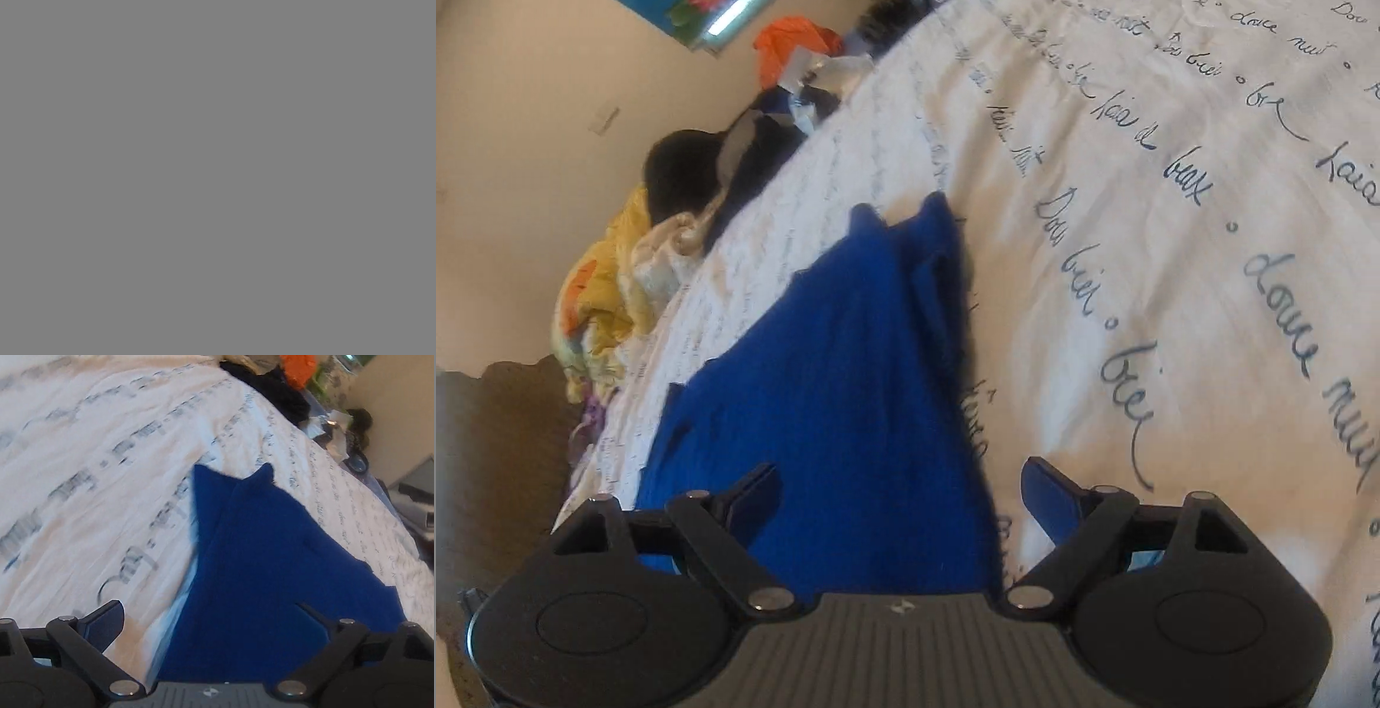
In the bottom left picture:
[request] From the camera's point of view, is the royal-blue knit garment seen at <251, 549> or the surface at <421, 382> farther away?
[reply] That would be the surface at <421, 382>.
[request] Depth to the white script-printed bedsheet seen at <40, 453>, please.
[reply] Its depth is about 18.1 cm.
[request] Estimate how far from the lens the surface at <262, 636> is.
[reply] The depth is 20.8 cm.
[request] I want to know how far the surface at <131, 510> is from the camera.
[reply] It's roughly 21.0 cm from the lens.
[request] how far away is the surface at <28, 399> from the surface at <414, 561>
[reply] Close to 102.5 cm.
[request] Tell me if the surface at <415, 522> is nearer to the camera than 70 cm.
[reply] no
